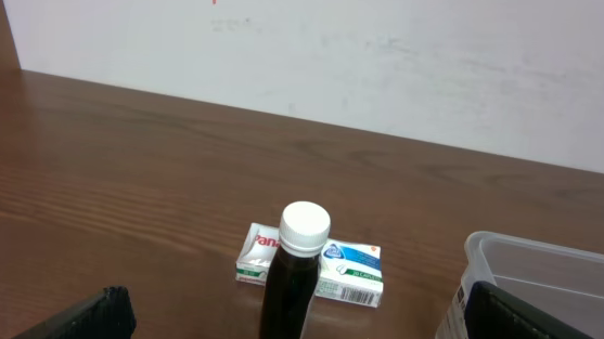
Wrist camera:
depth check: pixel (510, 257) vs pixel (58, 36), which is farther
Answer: pixel (58, 36)
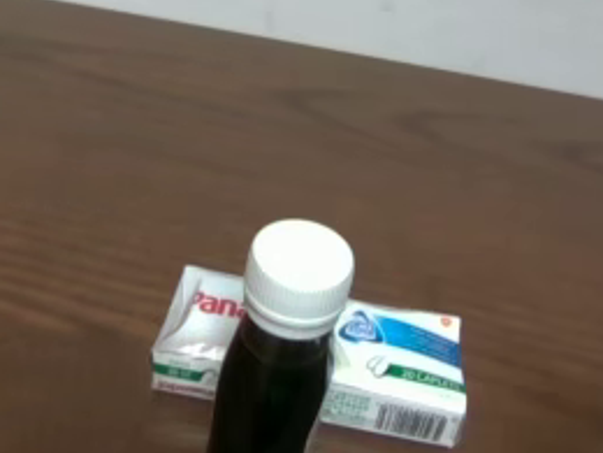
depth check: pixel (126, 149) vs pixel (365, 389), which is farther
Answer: pixel (126, 149)
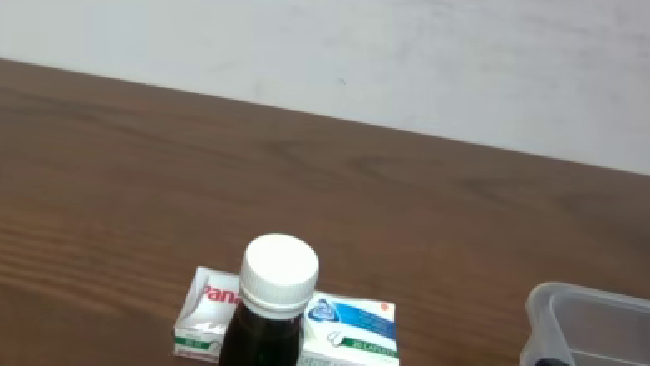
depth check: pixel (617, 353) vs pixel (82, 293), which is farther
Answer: pixel (82, 293)
